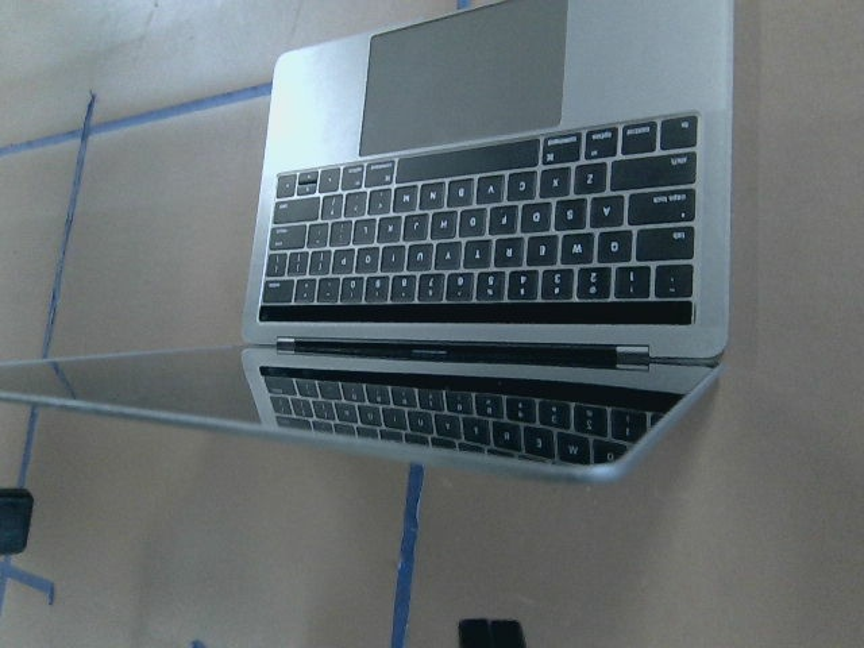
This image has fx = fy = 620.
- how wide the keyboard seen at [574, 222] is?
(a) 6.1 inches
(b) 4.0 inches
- b
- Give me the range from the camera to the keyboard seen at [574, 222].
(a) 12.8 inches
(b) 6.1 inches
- a
